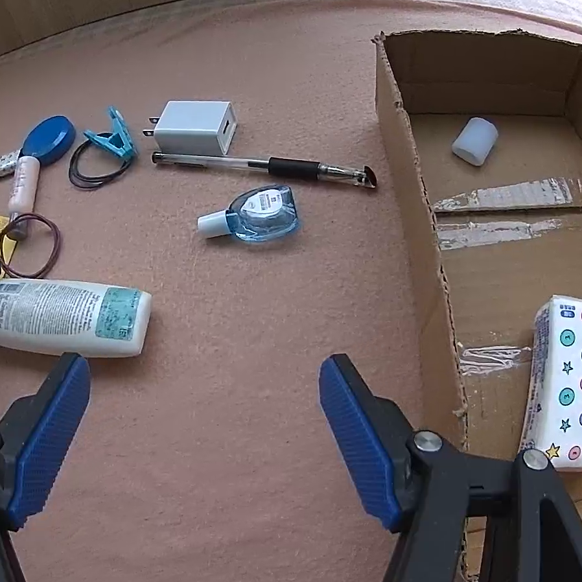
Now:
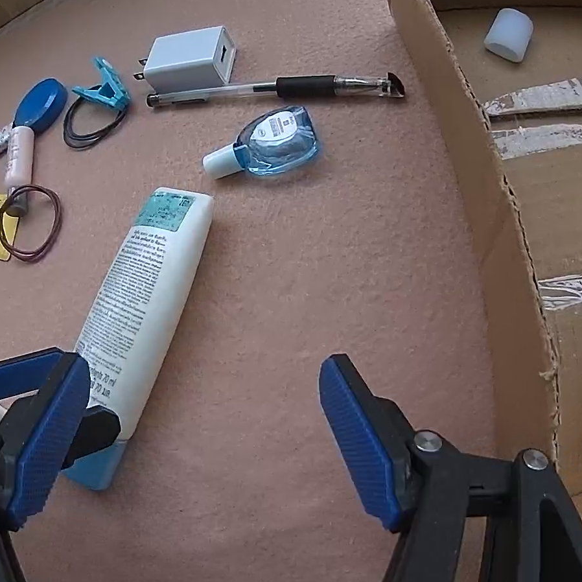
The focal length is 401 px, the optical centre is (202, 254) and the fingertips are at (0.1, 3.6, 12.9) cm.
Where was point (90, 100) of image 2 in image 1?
[98, 145]
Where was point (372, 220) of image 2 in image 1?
[334, 289]
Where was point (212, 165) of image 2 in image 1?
[205, 226]
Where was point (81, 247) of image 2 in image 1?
[76, 278]
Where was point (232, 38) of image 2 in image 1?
[235, 113]
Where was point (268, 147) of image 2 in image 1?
[255, 218]
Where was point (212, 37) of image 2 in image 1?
[219, 111]
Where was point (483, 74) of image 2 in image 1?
[446, 175]
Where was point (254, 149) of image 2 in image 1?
[243, 218]
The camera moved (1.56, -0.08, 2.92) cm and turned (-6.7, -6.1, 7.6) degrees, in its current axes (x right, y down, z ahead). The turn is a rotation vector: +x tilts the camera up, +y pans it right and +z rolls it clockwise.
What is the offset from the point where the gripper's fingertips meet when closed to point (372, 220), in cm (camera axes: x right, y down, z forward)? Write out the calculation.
Match in image 1: (334, 289)
Lens distortion: too large to triangulate
Estimated depth ≈ 14.8 cm
Right of the camera ≈ 6.7 cm
Down from the camera ≈ -1.4 cm
From the fingertips = (right, down, depth) − fingertips = (6.7, -1.4, 14.8) − (0.1, 3.6, 12.9) = (6.6, -5.0, 1.9) cm
Would the fingertips close on that exact spot? no
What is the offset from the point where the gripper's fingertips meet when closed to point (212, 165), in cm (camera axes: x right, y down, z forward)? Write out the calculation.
Match in image 1: (205, 226)
Lens distortion: small
Without the rotation = (205, 226) rotated by (6.7, 6.1, -7.6) degrees = (241, 175)
Shift in x = 241 − 212 = 29 px
Pixels from centre = 241 − 202 = 39 px
Depth = (focal length × move right − pixels from centre × move ahead) / shift = (401 × 1.56 − 39 × 2.92) / 29 = (625.56 − 113.88) / 29 = 511.68 / 29 = 17.6 cm
Right of the camera = (x − centre x) × depth / focal length = (212 − 202) × 17.6 / 401 = 0.4 cm
Down from the camera = (y − centre y) × depth / focal length = (165 − 254) × 17.6 / 401 = -3.9 cm
From the fingertips = (right, down, depth) − fingertips = (0.4, -3.9, 17.6) − (0.1, 3.6, 12.9) = (0.3, -7.5, 4.7) cm
Would the fingertips close on that exact spot? no
